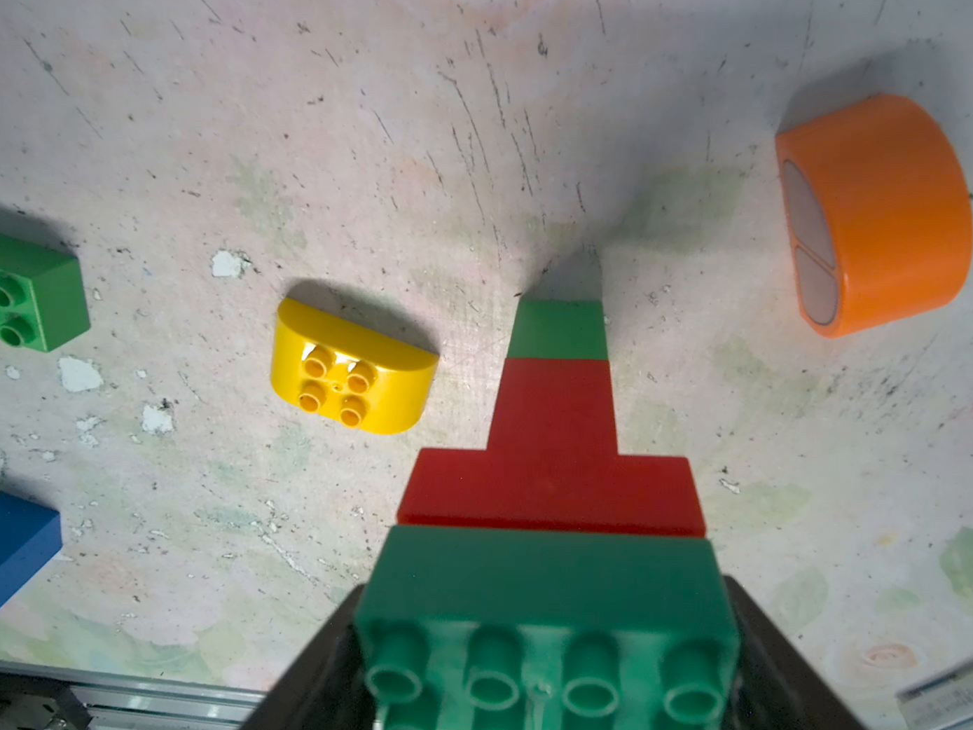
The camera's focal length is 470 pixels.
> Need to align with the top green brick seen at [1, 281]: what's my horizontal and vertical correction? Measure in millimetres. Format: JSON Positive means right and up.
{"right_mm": -192, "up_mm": 26}
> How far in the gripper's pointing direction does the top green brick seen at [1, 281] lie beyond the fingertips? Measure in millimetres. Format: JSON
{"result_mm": 95}
